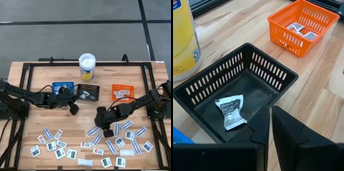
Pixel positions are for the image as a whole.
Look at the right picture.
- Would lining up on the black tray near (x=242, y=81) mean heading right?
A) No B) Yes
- A
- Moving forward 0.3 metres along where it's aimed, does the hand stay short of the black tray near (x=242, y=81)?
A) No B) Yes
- A
